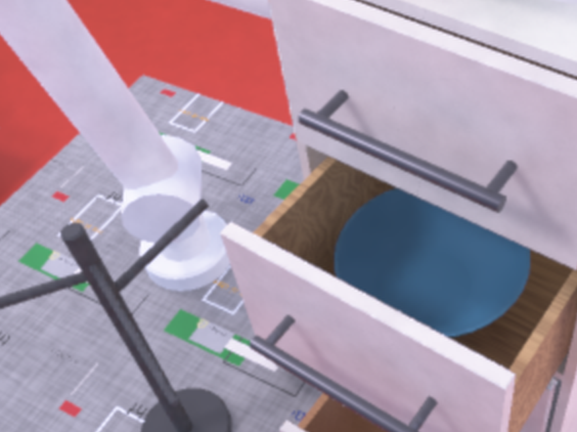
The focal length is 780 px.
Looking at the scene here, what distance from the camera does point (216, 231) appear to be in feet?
3.59

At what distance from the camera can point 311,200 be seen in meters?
0.61

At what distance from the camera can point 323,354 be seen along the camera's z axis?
58.6cm

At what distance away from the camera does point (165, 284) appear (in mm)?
1075

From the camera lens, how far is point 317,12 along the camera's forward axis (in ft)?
1.54

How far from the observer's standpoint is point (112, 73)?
2.873 ft

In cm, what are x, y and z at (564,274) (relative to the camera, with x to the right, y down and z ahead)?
(23.4, 5.0, 64.1)

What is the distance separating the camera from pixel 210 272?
1.06m

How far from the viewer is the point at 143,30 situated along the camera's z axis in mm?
2575

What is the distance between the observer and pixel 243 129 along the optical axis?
1.27 m
